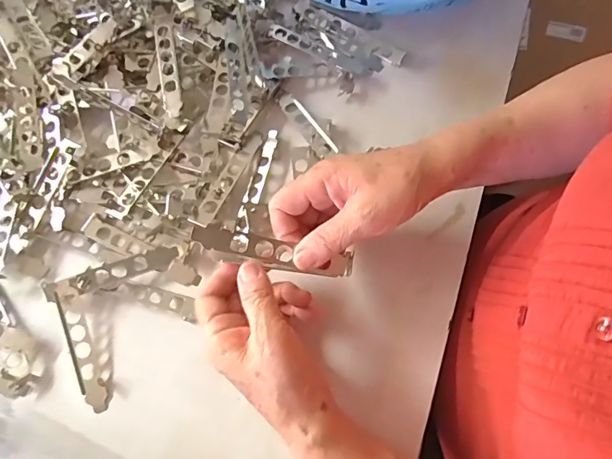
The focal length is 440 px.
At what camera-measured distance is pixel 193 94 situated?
467mm

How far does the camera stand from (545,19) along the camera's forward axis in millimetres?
1016

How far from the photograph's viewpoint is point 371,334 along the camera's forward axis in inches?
15.37

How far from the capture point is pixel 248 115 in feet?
1.484

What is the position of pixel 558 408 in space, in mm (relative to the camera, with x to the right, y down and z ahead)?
(121, 86, 203)

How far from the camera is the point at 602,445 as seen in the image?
0.598 feet

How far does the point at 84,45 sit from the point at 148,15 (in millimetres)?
72

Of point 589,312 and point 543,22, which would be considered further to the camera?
point 543,22

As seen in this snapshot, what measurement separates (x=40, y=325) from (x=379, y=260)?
0.315 metres

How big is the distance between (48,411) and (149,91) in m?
0.312

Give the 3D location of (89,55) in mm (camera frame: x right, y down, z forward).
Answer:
(-225, -181, 465)

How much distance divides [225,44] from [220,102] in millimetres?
67

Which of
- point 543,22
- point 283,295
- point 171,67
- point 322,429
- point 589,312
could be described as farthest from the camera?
point 543,22

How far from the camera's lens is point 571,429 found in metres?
0.194

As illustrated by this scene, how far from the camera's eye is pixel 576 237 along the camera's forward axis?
23.9 cm

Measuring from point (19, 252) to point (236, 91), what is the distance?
0.260 metres

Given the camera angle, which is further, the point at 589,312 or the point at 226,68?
the point at 226,68

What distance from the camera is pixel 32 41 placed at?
0.463 meters

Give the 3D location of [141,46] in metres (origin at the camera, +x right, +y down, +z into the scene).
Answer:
(-0.176, -0.197, 0.480)

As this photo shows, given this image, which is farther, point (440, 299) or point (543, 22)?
point (543, 22)

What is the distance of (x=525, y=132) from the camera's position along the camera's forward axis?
1.099 feet

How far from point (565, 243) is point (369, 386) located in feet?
0.671

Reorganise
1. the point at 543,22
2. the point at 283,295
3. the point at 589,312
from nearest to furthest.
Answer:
the point at 589,312 → the point at 283,295 → the point at 543,22
